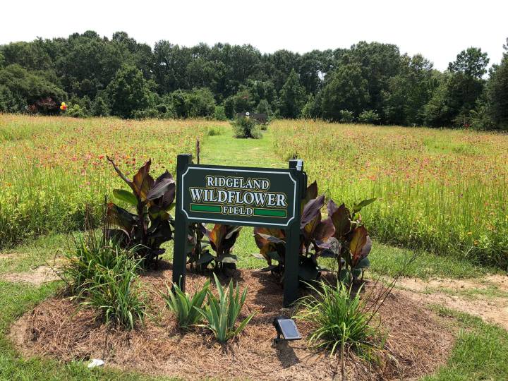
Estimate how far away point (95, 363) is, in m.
2.635
